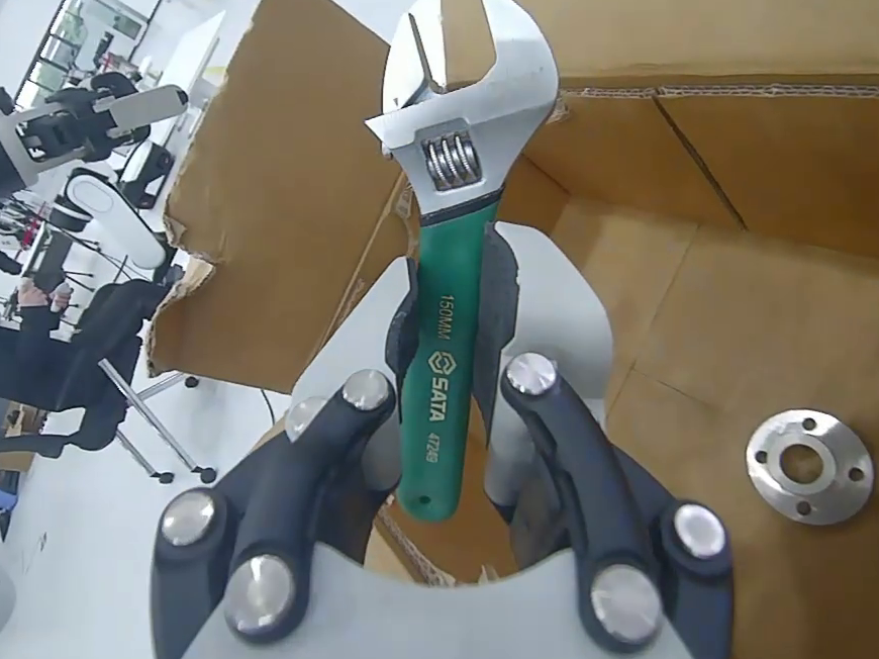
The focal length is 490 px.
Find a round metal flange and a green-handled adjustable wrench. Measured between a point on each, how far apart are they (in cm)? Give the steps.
Round metal flange: at (834, 494), depth ≈ 23.0 cm
Green-handled adjustable wrench: at (457, 146), depth ≈ 11.8 cm
Gap across the image ≈ 23.6 cm
Depth gap = 23.0 - 11.8 = 11.2 cm
Total distance = sqrt(gap across the image^2 + depth gap^2) = sqrt(23.6^2 + 11.2^2) = 26.1 cm
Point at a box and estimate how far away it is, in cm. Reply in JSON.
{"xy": [824, 168], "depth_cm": 18.8}
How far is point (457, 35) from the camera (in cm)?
27.3
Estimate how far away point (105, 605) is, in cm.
235.2
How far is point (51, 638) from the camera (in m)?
2.720
